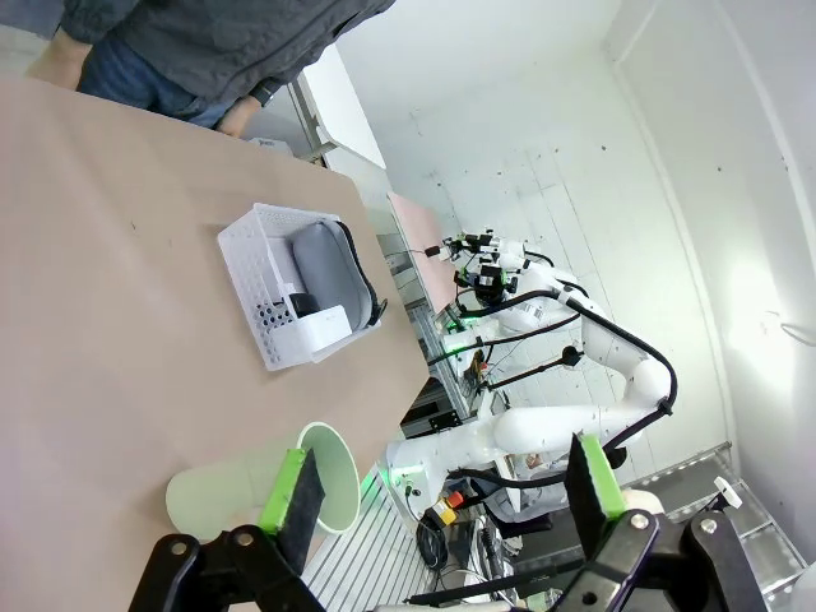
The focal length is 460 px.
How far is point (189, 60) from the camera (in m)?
0.586
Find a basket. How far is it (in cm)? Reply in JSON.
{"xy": [256, 247], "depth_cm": 54.8}
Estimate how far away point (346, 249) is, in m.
0.732
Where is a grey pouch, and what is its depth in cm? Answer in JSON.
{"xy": [324, 251], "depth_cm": 73.2}
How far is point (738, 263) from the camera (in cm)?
222.7
